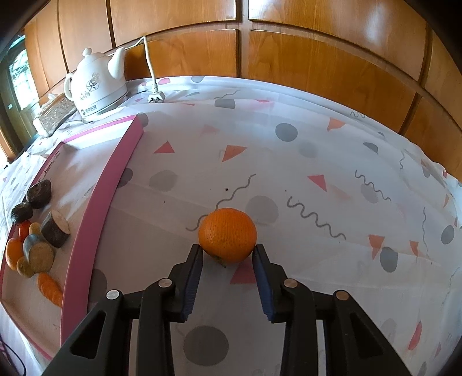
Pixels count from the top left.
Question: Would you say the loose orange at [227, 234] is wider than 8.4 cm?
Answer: no

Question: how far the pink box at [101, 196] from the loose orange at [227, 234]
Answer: That's roughly 120 mm.

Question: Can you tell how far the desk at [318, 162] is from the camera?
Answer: 194 mm or so.

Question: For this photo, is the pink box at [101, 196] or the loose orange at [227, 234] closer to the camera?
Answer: It's the loose orange.

